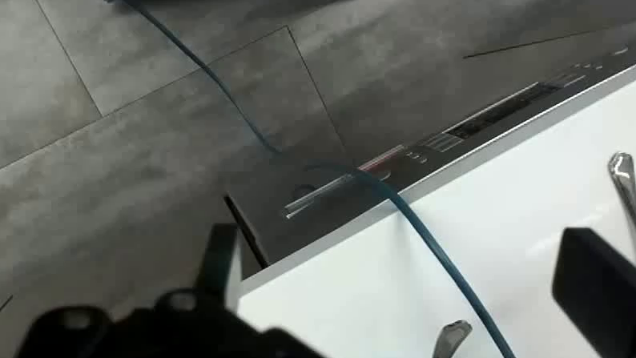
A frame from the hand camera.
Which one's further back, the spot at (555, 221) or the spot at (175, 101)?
The spot at (175, 101).
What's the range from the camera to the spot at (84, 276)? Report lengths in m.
1.10 m.
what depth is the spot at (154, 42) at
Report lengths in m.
1.26 m.
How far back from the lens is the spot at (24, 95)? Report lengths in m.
1.21 m.
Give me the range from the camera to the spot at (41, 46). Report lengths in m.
1.21 m.
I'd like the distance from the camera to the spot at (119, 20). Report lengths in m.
1.24 m.
